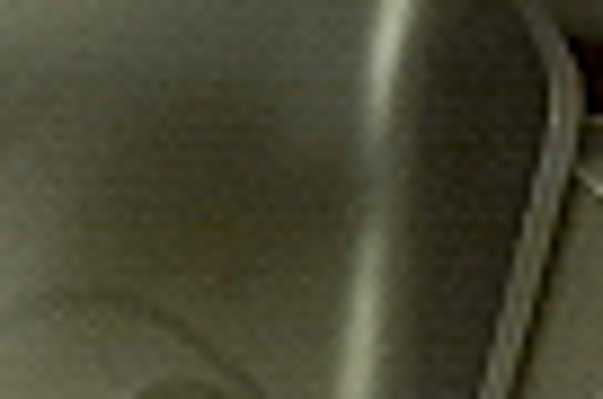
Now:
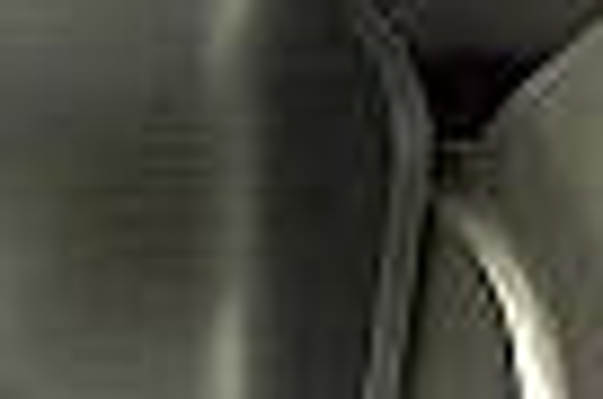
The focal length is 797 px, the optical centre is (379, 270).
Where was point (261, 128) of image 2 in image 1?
[416, 93]
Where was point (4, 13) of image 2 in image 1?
out of view
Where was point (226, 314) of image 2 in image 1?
[365, 272]
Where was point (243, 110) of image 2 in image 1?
[401, 75]
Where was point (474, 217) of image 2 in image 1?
out of view
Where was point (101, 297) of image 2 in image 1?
[260, 239]
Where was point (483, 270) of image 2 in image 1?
out of view
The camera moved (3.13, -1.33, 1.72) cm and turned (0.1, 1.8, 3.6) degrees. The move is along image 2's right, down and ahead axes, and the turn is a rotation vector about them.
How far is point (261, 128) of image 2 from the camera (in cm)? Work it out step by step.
Same point in image 1: (416, 93)
Lens distortion: small
With the camera's turn undone = (416, 93) rotated by (-0.1, -1.8, -3.6) degrees = (380, 93)
Parallax in x = 380 − 261 = 119 px
Pixels from centre = 380 − 379 = 1 px
Depth = (focal length × move right − pixels from centre × move ahead) ÷ parallax = (797 × 3.13 − 1 × 1.72) ÷ 119 = (2494.61 − 1.72) ÷ 119 = 2492.89 ÷ 119 = 20.9 cm
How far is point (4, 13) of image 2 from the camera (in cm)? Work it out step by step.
Same point in image 1: out of view, so can't triangulate
Depth by eye ≈ 18.0 cm
